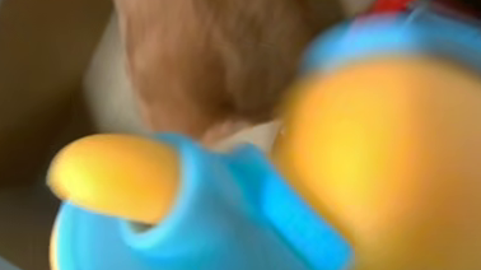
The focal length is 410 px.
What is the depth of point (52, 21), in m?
0.177
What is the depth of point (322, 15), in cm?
20.4
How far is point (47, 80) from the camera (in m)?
0.198
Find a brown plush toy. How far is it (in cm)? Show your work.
Location: (213, 15)
Edge pixels: (126, 52), (300, 52)
Span in pixels = 300 − 126 = 174 px
Real span ≈ 6.3 cm
Depth = focal length × real span ÷ span in pixels = 410 × 6.3 ÷ 174 = 14.8 cm
